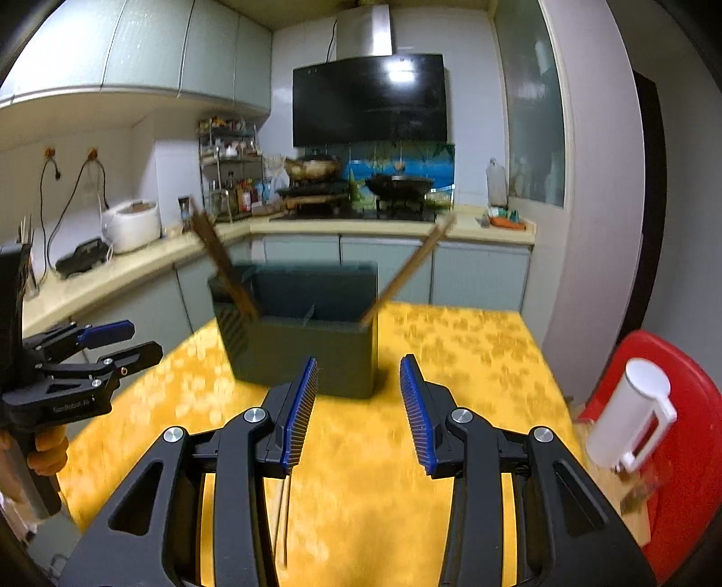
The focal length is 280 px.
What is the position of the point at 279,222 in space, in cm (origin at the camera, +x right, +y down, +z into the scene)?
(-34.4, -32.1, 114.6)

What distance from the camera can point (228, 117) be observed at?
4.025ft

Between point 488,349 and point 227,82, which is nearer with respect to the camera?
point 488,349

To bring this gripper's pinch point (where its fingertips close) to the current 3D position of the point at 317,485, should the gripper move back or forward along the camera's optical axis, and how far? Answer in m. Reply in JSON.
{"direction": "forward", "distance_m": 0.101}

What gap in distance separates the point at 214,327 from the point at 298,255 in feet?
2.205

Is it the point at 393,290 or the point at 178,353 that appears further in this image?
the point at 178,353

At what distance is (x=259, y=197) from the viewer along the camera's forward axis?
4.876ft

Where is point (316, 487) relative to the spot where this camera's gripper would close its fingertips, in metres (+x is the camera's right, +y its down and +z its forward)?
(-0.043, 0.153, 0.098)

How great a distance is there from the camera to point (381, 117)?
3.978 ft

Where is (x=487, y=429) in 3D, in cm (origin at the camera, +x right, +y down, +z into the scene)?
(3.8, 3.9, 6.9)

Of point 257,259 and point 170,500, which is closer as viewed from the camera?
point 170,500

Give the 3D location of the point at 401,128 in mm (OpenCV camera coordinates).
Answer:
(220, -853, 1215)

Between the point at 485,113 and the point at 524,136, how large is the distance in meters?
0.388

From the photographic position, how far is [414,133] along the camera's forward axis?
1.213 meters

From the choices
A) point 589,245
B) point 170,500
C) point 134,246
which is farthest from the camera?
point 134,246

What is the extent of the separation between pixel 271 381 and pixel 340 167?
1.172 metres

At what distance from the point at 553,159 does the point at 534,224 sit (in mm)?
273

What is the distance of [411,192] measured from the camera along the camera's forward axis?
3.748 feet

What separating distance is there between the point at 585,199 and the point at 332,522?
2.873ft

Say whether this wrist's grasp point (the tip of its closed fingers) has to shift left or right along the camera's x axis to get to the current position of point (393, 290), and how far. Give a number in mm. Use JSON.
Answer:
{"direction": "right", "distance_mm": 33}

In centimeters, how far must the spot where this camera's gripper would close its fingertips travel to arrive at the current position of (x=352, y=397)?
23.5

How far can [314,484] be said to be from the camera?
23.1 cm

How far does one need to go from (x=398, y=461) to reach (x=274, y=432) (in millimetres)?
237

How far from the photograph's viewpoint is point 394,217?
3.656ft

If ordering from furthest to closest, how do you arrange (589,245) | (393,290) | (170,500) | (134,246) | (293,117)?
(293,117)
(134,246)
(589,245)
(393,290)
(170,500)

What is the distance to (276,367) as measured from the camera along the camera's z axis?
1.135ft

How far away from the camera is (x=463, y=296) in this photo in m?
1.033
